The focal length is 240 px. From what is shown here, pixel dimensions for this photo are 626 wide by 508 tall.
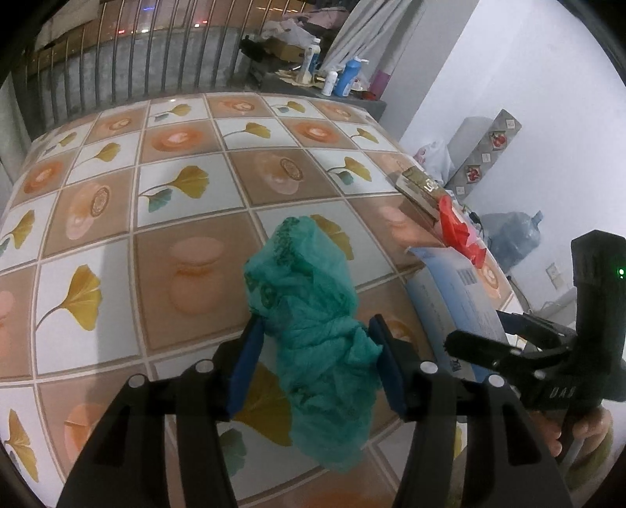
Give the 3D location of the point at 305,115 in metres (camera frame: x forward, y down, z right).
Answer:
(0.353, -0.251, -0.012)

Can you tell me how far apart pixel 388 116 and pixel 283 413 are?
1446mm

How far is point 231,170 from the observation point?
21.9 centimetres

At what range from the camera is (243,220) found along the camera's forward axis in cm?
18.7

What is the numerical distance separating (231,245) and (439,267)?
0.534 feet

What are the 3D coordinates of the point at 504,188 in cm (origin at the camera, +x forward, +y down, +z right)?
(114.4, -49.5, 124.6)

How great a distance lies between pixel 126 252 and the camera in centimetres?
13.8

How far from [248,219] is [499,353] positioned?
20.1 cm

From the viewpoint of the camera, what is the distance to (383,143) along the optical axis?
0.38 meters

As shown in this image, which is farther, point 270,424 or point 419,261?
point 419,261

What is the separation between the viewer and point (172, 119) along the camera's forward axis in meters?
0.25

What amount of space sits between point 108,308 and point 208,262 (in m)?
0.08

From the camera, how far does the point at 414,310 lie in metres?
0.19

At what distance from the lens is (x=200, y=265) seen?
153 mm

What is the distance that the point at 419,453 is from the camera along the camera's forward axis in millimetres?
41

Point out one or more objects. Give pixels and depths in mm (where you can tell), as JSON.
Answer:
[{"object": "railing", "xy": [157, 67]}, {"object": "tiled table", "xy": [157, 242], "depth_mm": 151}, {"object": "crumpled green plastic bag", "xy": [309, 313], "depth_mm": 107}]

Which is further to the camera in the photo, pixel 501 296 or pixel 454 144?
pixel 454 144
